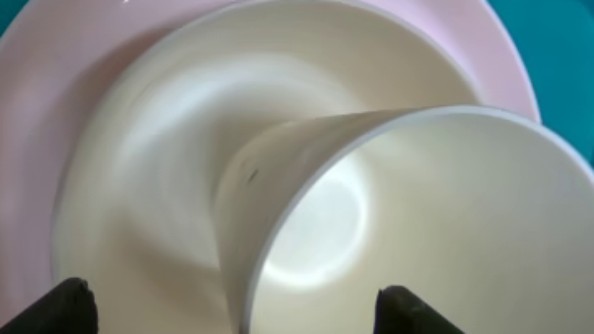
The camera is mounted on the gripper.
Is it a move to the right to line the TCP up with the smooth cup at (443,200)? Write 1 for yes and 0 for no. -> 1
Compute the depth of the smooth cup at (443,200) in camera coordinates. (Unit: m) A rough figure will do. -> Close to 0.15 metres.
